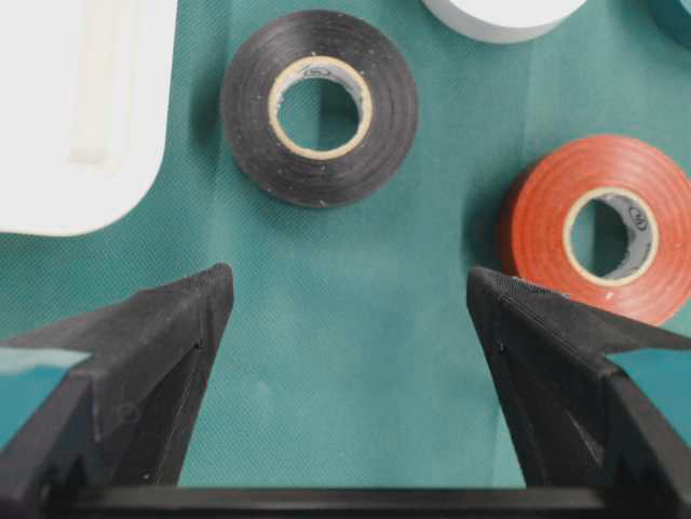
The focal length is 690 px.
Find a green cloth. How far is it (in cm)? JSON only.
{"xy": [351, 381], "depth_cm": 25.9}
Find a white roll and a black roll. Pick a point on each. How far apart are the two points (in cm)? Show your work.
White roll: at (486, 21), depth ~ 24.9 cm
Black roll: at (332, 45), depth ~ 24.4 cm
Difference across the image ~ 5.7 cm
Depth difference = 24.9 - 24.4 = 0.5 cm
Straight-line distance = sqrt(difference across the image**2 + depth difference**2) = sqrt(5.7**2 + 0.5**2) = 5.7 cm
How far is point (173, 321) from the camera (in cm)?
12.5
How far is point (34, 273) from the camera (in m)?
0.25
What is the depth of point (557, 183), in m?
0.25
